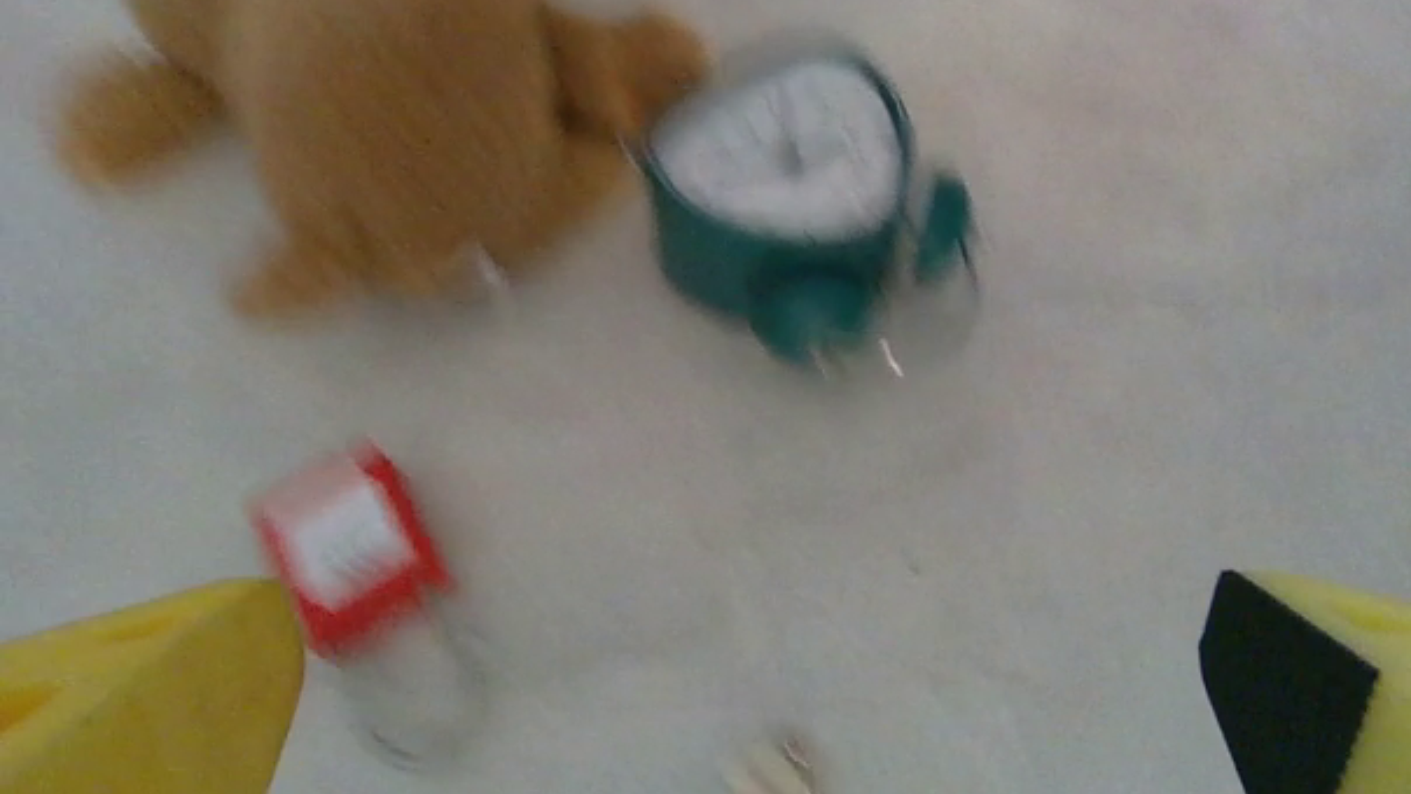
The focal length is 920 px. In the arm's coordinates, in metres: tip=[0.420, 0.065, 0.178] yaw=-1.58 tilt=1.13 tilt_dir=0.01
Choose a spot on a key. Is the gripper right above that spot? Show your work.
Key: pixel (781, 785)
Where the gripper would land: below the picture
Error right in the picture ≈ 0.000 m
Error up in the picture ≈ 0.012 m
Picture right, in the arm's axes = (cos(yaw), sin(yaw)) = (cos(-1.58), sin(-1.58)) = (-0.009, -1.000)
Picture up, in the arm's axes = (-sin(yaw), cos(yaw)) = (1.000, -0.009)
Move = error right · picture right + error up · picture up = 0.000 · (-0.009, -1.000) + 0.012 · (1.000, -0.009) = (0.012, 0.000) m
New position = tip + move = (0.420, 0.065) + (0.012, 0.000) = (0.432, 0.065) m
Distance to move = √(0.012² + 0.000²) = 0.012 m
Lined up (within 0.02 m)? 0.012 < 0.02, so yes
